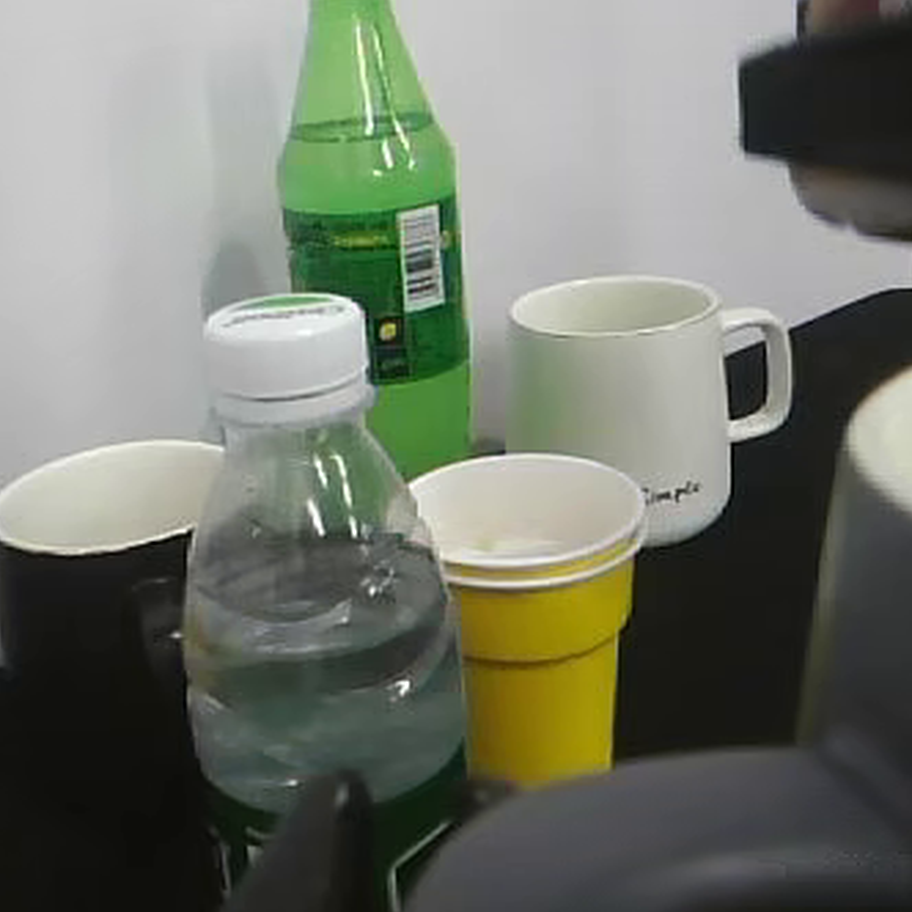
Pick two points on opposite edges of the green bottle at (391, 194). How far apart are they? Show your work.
Real size ≈ 5.7 cm
Opposite edges: (282, 203), (455, 189)
Apparent size = √((455 - 282)² + (203 - 189)²) = 174 px
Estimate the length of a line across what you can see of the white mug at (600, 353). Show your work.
Real size ≈ 10.3 cm
Opposite edges: (521, 300), (732, 444)
Apparent size = √((732 - 521)² + (444 - 300)²) = 255 px
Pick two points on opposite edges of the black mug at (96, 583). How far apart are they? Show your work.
Real size ≈ 11.1 cm
Opposite edges: (77, 805), (108, 446)
Apparent size = √((108 - 77)² + (805 - 446)²) = 360 px
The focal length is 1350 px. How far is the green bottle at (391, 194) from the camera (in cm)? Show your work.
Depth = focal length · real size / apparent size = 1350 · 5.7 / 174 = 44.2 cm
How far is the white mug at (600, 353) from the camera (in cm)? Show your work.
Depth = focal length · real size / apparent size = 1350 · 10.3 / 255 = 54.5 cm
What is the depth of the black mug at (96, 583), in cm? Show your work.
Depth = focal length · real size / apparent size = 1350 · 11.1 / 360 = 41.6 cm
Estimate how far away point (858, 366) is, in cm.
66.9
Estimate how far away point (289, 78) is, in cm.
50.5
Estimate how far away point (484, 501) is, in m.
0.41
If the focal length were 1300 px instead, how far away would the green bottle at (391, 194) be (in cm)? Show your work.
Depth = focal length · real size / apparent size = 1300 · 5.7 / 174 = 42.6 cm
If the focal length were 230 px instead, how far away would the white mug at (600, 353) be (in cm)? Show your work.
Depth = focal length · real size / apparent size = 230 · 10.3 / 255 = 9.3 cm
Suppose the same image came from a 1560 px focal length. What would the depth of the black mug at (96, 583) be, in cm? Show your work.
Depth = focal length · real size / apparent size = 1560 · 11.1 / 360 = 48.1 cm
